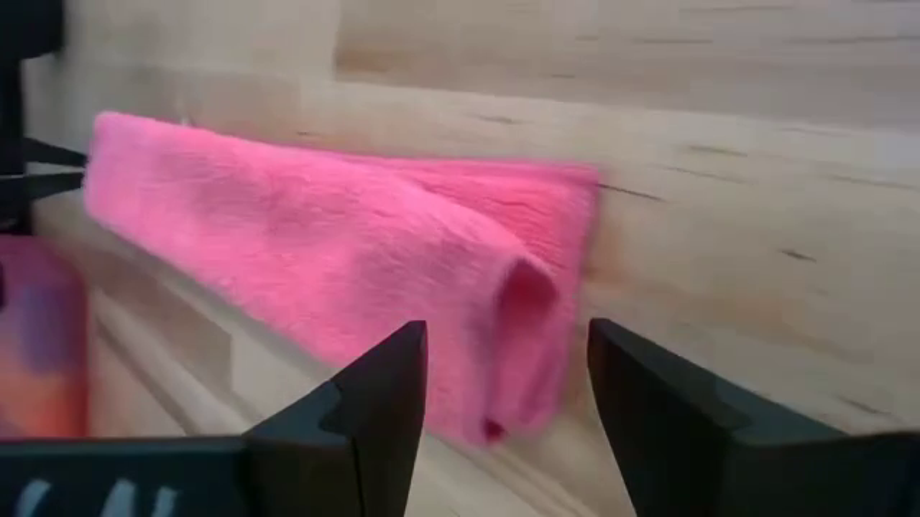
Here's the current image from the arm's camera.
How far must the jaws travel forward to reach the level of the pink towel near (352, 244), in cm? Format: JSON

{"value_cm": 5.7}

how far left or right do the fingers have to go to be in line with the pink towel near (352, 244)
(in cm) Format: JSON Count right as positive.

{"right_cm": -5.0}

